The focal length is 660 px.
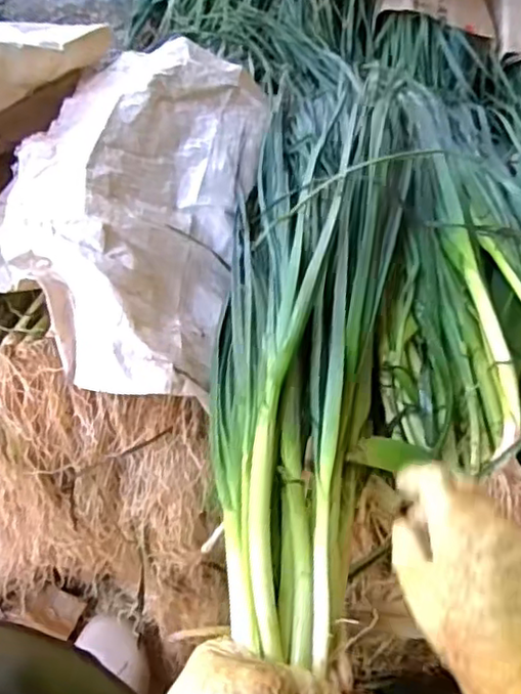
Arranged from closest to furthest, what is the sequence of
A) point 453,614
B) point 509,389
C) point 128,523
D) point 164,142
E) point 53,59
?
point 453,614, point 509,389, point 128,523, point 164,142, point 53,59

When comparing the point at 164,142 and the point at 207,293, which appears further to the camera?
the point at 164,142

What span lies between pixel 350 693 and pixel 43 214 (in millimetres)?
449

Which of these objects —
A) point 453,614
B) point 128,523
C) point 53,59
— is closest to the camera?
point 453,614

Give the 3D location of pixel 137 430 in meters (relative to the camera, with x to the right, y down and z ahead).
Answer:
(-0.109, 0.074, 0.575)

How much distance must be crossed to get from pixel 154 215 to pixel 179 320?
12.2 cm

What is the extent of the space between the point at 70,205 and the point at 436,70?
0.759 m

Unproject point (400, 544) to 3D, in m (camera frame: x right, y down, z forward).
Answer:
(0.087, 0.124, 0.413)

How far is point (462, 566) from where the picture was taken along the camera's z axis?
0.357 meters

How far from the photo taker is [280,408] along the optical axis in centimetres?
48.1

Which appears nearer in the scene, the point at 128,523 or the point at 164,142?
the point at 128,523

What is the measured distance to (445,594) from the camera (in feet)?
1.172

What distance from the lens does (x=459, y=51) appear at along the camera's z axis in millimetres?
1104

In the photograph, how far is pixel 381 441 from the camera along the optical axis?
1.605 feet

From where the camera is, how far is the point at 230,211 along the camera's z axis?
690 mm

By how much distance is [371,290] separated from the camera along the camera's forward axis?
22.85 inches

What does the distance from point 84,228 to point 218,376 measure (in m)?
0.176

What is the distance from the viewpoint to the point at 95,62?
88.9 cm

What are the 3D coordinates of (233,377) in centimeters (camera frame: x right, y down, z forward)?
(-2.2, 2.5, 52.8)

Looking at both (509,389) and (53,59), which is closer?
(509,389)

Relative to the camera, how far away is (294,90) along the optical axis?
3.039 ft

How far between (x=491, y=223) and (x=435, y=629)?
426 mm

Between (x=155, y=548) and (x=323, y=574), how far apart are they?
9.26 inches
